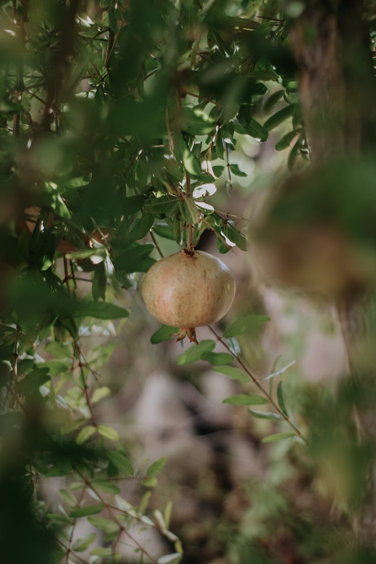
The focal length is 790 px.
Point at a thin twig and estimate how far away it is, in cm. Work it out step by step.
Location: (258, 385)
Edge pixels: (208, 325), (307, 443)
Size in the image = √((307 - 208)² + (443 - 325)²) = 154 px
True size ≈ 15.4 cm
Depth = focal length · true size / size in the image = 790 · 15.4 / 154 = 79.0 cm
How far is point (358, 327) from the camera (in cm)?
48.5
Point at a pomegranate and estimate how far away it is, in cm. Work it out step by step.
Location: (188, 291)
Edge pixels: (143, 298), (234, 284)
Size in the image = √((234 - 143)² + (298 - 284)²) = 92 px
True size ≈ 8.5 cm
Depth = focal length · true size / size in the image = 790 · 8.5 / 92 = 73.0 cm
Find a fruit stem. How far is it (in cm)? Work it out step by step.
Location: (189, 224)
Edge pixels: (187, 172), (190, 252)
Size in the image = √((190 - 187)² + (252 - 172)²) = 80 px
True size ≈ 7.3 cm
Depth = focal length · true size / size in the image = 790 · 7.3 / 80 = 72.1 cm
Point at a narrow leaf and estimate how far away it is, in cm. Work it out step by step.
Location: (245, 400)
Edge pixels: (222, 400), (267, 400)
Size in the image = 267 - 222 = 45 px
True size ≈ 4.6 cm
Depth = focal length · true size / size in the image = 790 · 4.6 / 45 = 80.8 cm
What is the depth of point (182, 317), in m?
0.74
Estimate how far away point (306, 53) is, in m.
0.52
